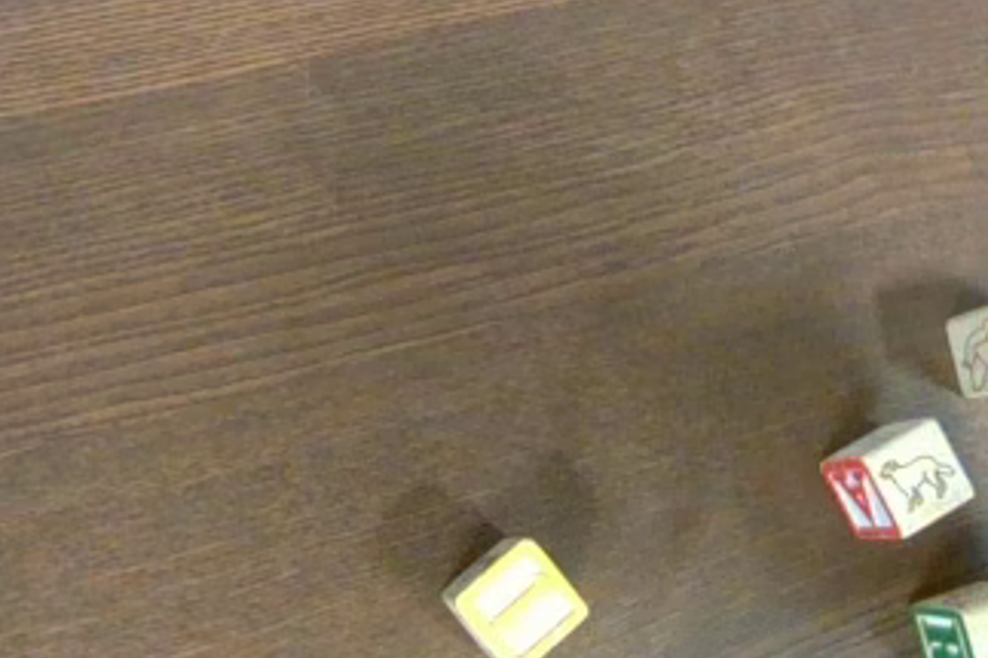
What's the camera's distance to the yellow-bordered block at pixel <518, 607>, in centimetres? 29.2
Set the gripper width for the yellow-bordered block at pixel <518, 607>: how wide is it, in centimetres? 3.2
